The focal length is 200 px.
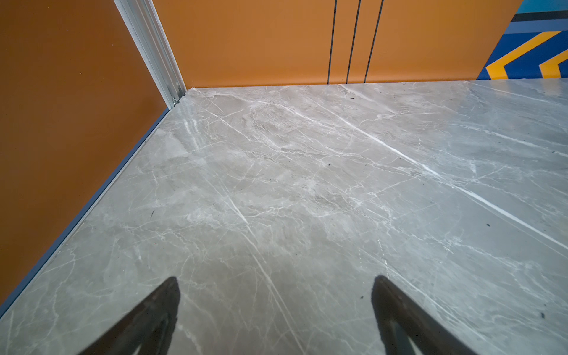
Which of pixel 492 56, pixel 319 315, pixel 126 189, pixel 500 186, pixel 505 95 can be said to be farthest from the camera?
pixel 492 56

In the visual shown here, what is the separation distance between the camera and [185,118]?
34.9cm

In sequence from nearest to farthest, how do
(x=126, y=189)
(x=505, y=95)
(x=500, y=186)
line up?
1. (x=500, y=186)
2. (x=126, y=189)
3. (x=505, y=95)

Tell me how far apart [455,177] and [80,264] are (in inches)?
15.71

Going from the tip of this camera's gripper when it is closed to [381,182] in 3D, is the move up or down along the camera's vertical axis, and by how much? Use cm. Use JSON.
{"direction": "up", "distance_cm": 4.3}

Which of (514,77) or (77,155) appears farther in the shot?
(514,77)

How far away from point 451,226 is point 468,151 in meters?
0.12

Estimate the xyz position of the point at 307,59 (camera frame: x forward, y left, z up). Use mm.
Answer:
(398, -55, 216)

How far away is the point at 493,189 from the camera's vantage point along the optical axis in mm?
208

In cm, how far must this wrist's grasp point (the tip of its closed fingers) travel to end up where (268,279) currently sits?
8.3

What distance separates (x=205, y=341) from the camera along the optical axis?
0.478ft

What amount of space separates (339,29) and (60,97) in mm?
429

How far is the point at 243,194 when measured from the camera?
22.9cm

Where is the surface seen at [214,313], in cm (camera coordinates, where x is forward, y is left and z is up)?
(15.7, 5.2, -10.2)

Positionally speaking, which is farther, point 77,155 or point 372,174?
point 77,155

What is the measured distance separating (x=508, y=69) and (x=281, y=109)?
0.41 m

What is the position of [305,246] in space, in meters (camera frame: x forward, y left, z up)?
(0.185, -0.024, -0.063)

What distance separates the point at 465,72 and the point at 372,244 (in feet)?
1.32

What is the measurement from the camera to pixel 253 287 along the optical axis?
6.56 inches

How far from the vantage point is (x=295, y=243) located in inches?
7.38

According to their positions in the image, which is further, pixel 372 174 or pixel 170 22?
pixel 170 22

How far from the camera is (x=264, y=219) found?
0.21m

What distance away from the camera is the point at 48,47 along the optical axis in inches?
9.44

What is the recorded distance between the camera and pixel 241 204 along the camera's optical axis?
8.72 inches

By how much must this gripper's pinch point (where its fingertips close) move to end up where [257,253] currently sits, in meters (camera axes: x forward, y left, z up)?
(0.091, 0.020, -0.017)

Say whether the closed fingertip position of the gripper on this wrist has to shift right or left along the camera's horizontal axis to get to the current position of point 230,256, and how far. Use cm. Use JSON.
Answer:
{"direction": "left", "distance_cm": 4.6}

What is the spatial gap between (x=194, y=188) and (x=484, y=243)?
295mm
